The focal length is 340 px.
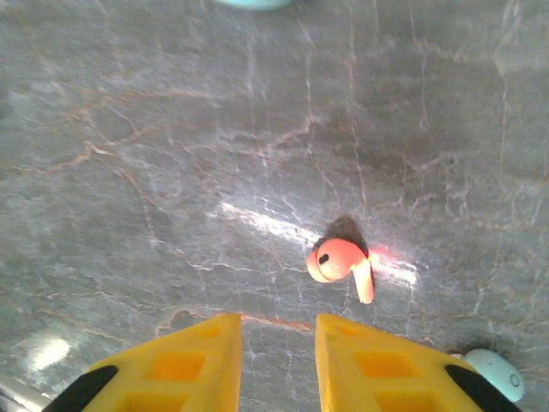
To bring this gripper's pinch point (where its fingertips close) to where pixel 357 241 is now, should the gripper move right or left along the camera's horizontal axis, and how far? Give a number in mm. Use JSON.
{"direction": "right", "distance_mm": 31}

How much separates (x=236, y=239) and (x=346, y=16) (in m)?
0.10

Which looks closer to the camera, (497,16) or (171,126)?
(497,16)

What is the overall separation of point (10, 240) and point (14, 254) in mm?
11

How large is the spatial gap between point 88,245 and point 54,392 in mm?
174

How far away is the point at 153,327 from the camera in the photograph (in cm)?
19.5

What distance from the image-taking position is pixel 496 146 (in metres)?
0.10

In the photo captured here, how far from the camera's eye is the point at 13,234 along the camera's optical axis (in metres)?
0.20

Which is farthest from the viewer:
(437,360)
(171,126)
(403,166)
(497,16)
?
(171,126)

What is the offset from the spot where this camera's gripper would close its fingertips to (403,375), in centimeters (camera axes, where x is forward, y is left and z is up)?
(-2.5, -2.5, 0.0)

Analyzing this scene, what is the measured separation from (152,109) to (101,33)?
34mm

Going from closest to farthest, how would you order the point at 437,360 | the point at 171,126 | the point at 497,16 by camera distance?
the point at 437,360
the point at 497,16
the point at 171,126

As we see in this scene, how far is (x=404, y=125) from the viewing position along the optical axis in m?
0.11

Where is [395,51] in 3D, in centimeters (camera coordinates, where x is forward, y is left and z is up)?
(10.3, -3.6, 4.7)

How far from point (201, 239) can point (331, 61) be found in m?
0.10

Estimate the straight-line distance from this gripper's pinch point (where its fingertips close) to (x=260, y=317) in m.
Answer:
0.07

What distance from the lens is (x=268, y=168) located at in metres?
0.13

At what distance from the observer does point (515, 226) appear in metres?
0.11

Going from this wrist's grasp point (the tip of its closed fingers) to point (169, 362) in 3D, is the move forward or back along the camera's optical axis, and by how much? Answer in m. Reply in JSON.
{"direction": "back", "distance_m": 0.023}

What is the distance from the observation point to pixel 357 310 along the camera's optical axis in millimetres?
145

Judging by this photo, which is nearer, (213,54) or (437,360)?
(437,360)

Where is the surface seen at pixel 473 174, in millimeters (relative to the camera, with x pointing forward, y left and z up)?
(110, -65, 9)

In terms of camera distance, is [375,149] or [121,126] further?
[121,126]

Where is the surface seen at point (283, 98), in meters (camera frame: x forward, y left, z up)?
(0.119, -0.002, 0.037)

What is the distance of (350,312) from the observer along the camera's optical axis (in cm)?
14.7

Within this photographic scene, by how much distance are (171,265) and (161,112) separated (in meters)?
0.08

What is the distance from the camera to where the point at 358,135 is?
116 millimetres
